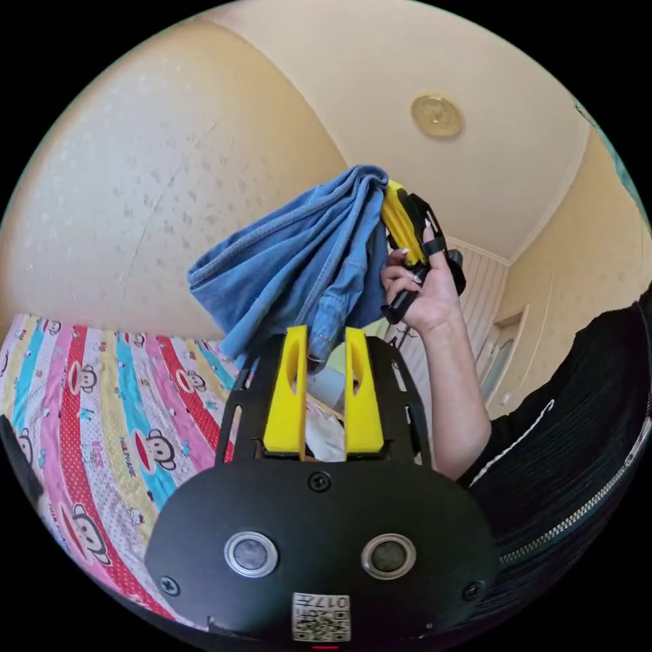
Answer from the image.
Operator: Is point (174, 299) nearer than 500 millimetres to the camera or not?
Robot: no
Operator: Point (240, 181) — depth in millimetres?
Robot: 1003 millimetres
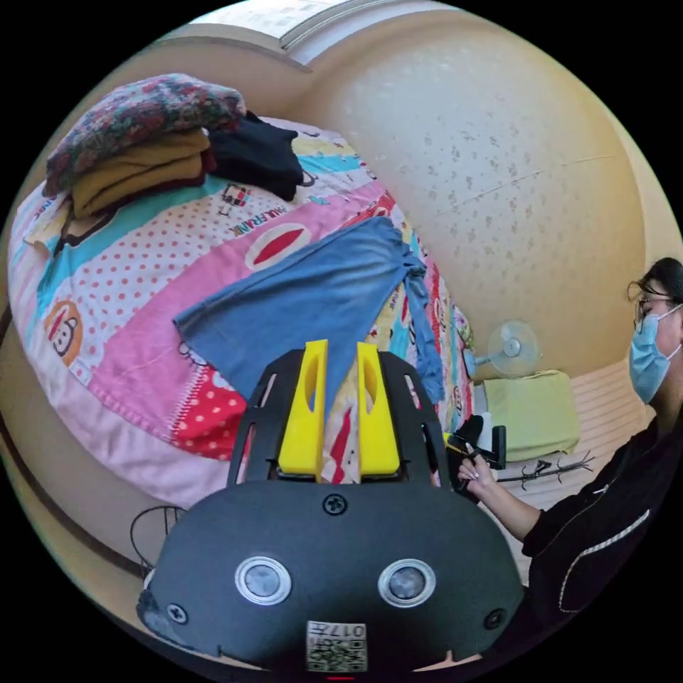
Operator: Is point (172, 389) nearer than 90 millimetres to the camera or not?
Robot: no
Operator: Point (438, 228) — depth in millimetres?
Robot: 1177 millimetres
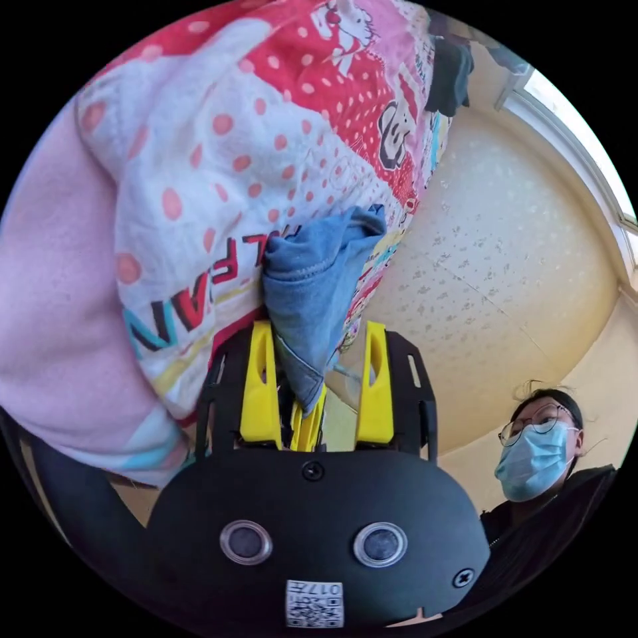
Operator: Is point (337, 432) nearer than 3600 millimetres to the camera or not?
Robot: yes
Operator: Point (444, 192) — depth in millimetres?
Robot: 929 millimetres
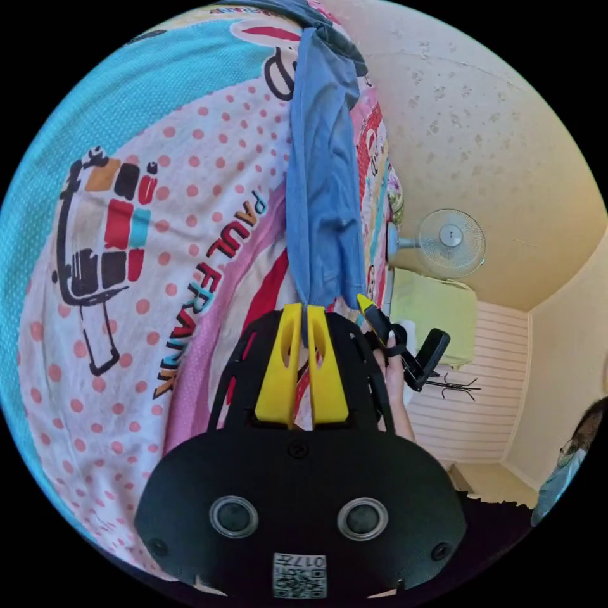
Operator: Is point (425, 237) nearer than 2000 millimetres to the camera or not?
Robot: yes
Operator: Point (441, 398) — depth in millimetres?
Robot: 1693 millimetres
